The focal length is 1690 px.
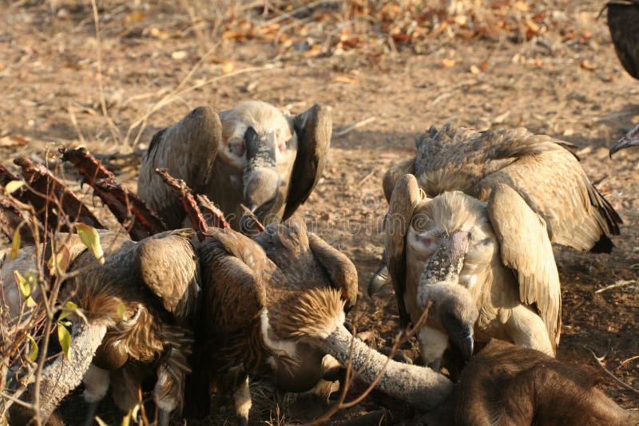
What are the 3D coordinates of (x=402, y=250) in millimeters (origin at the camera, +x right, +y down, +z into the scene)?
(480, 220, 9789)

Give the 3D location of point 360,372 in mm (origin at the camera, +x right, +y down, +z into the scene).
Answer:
(174, 675, 7145)

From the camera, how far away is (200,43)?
21.6 meters

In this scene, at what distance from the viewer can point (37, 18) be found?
953 inches

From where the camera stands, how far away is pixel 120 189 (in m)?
9.73

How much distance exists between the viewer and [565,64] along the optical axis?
2037 cm

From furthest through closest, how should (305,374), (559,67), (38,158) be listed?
(559,67)
(38,158)
(305,374)

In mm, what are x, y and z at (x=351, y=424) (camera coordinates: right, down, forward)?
(163, 1062, 8477)

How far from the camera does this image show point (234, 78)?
20203 mm

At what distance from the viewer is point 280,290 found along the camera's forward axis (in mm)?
8273

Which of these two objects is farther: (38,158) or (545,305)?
(38,158)

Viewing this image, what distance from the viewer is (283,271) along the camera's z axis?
27.9 ft

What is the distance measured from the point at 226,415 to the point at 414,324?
118 centimetres

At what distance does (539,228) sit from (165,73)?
38.0 ft

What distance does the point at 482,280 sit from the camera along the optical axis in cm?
932

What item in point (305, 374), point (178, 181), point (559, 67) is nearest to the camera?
point (305, 374)

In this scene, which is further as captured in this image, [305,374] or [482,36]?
[482,36]

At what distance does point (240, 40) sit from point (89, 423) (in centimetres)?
1392

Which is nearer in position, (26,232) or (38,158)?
(26,232)

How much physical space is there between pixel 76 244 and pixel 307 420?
5.33 ft

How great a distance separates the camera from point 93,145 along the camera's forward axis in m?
16.7

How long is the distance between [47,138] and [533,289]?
8.71m

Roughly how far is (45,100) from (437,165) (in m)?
8.85
